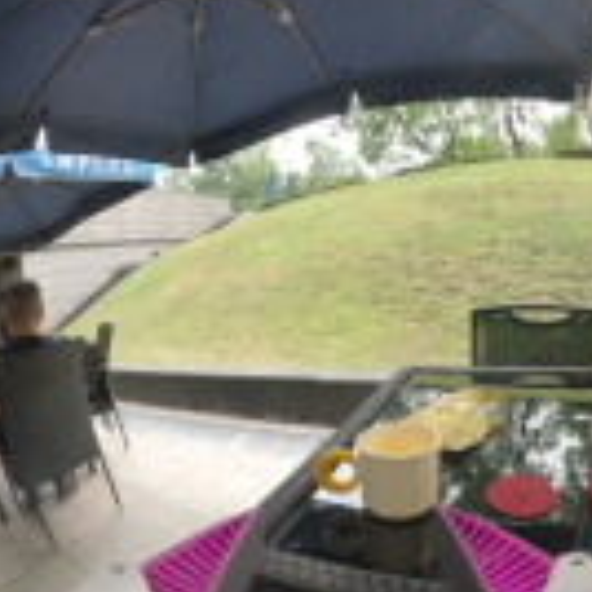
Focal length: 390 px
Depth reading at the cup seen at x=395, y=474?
Approximately 0.35m
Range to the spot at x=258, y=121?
Approximately 2.33m
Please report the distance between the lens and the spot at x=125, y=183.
Approximately 2.85m
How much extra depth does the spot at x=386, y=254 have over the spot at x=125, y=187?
Approximately 1.29m
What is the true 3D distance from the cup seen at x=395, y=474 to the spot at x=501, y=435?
Approximately 0.28m
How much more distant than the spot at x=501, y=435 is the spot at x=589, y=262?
Approximately 2.42m
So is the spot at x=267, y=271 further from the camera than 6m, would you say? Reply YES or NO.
NO
